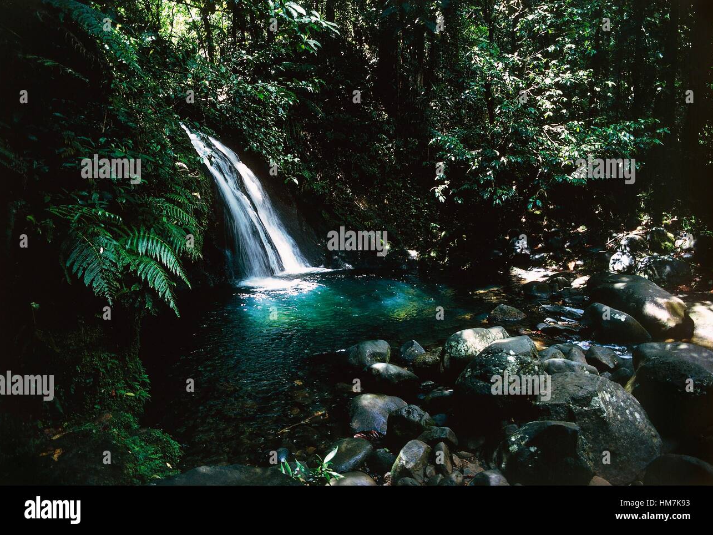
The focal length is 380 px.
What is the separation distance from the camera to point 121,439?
322 cm

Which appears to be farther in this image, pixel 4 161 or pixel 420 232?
pixel 420 232

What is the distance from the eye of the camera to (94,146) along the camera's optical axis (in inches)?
139

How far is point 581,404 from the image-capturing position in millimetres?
4085

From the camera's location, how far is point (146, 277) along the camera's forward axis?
138 inches

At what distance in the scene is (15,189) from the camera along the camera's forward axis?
10.0 ft

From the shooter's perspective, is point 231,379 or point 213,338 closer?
point 231,379

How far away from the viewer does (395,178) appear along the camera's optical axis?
14763mm

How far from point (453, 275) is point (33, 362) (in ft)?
35.4

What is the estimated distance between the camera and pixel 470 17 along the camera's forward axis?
14797 mm

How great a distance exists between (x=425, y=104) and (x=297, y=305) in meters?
10.5

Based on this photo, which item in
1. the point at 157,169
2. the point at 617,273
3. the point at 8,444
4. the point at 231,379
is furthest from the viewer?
the point at 617,273

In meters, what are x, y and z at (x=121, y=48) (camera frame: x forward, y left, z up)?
(3.70, 2.25, 2.10)

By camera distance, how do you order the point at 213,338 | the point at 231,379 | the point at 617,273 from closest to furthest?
the point at 231,379 → the point at 213,338 → the point at 617,273

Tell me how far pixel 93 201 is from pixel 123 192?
0.32 m

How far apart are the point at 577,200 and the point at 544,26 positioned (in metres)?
5.76

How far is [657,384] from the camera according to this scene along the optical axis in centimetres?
438

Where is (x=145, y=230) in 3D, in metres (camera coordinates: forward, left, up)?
(3.67, 2.01, 0.35)

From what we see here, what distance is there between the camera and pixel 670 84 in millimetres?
12542

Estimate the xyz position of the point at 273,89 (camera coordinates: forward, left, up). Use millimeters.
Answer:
(7668, 1648, 3554)

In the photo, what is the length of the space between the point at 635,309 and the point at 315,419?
672 cm

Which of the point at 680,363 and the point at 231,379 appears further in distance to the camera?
the point at 231,379

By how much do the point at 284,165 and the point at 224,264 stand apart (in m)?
3.68
